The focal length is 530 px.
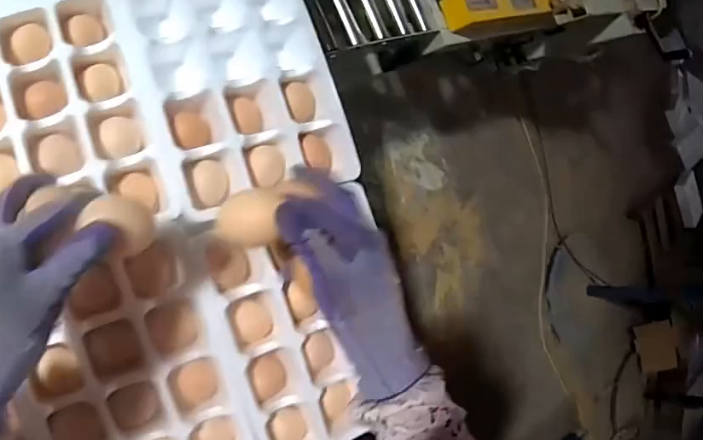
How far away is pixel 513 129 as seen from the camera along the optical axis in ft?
6.322

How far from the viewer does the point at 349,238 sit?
13.80 inches

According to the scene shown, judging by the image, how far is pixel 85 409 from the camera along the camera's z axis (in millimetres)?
390

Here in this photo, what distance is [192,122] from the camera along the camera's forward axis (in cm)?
47.0

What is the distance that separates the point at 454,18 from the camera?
91.8 cm

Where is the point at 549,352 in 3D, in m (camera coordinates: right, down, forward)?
(0.781, 0.462, 1.866)

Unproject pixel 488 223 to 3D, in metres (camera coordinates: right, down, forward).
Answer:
(0.479, 0.002, 1.783)

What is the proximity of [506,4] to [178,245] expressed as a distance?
80.3 cm

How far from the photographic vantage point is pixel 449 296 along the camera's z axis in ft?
5.396

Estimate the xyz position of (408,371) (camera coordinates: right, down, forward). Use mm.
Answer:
(40, 97, 337)

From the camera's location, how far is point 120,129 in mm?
438

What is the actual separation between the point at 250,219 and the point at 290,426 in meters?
0.263

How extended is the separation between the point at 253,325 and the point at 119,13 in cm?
32.6

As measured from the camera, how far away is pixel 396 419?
1.111ft

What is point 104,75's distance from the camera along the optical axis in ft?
1.471
